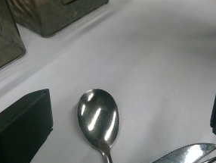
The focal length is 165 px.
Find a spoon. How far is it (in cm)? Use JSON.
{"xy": [98, 118], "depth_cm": 13.7}
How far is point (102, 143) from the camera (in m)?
0.13
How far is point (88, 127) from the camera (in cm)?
13.2
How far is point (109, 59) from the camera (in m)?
0.20
